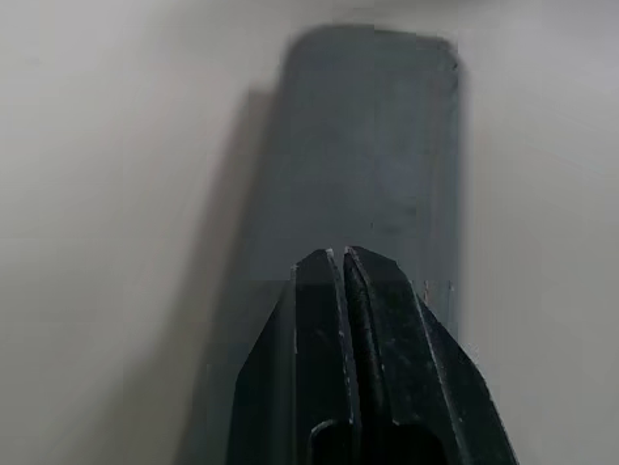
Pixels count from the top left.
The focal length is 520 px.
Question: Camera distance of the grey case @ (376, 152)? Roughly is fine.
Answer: approximately 12 centimetres

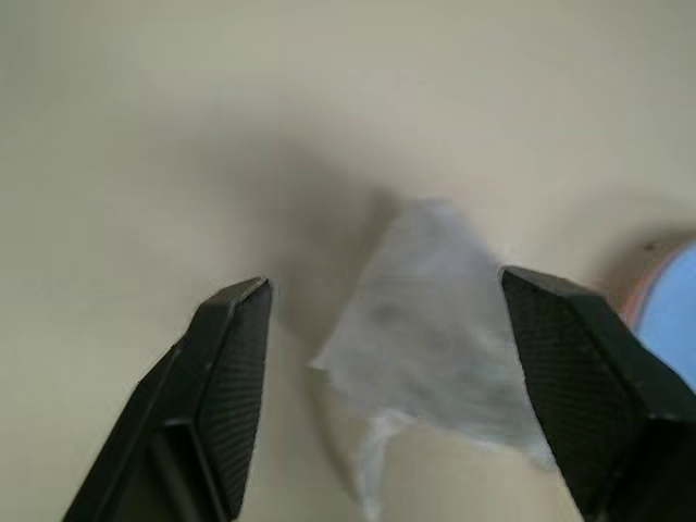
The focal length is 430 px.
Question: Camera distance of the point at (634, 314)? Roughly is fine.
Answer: approximately 18 centimetres

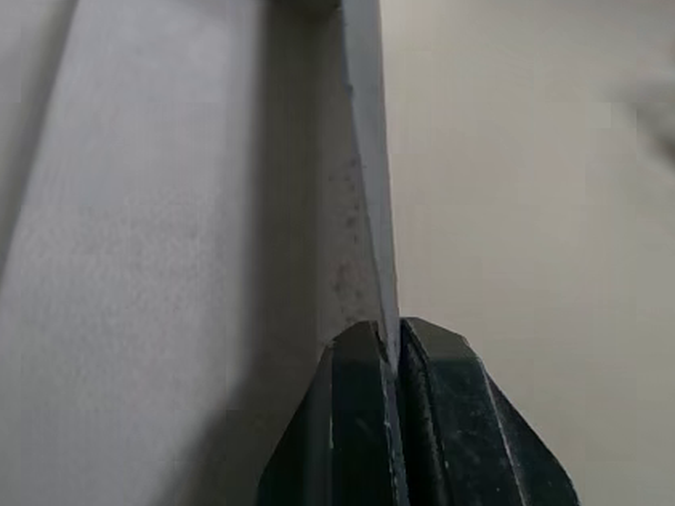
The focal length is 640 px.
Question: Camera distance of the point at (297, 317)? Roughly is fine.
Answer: approximately 11 centimetres

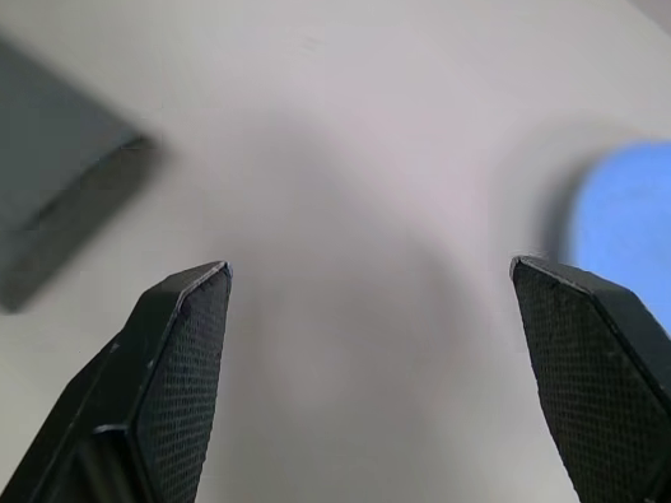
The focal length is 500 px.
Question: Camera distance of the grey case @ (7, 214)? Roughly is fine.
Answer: approximately 11 centimetres

